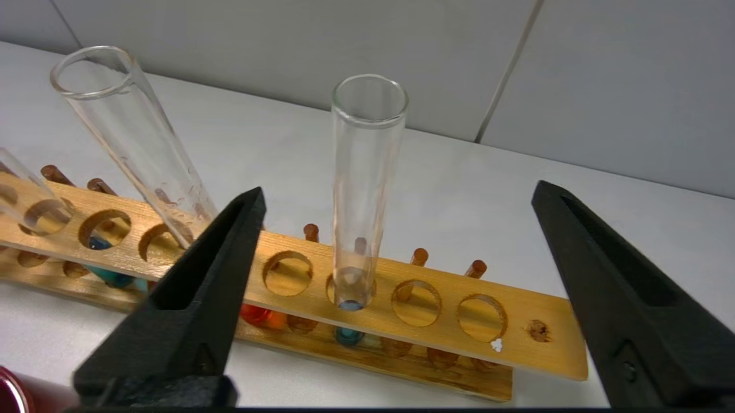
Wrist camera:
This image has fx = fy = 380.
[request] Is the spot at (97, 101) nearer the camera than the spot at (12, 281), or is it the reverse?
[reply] The spot at (97, 101).
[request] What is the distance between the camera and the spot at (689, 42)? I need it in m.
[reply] 0.240 m.
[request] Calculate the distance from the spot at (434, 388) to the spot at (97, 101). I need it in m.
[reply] 0.220 m.
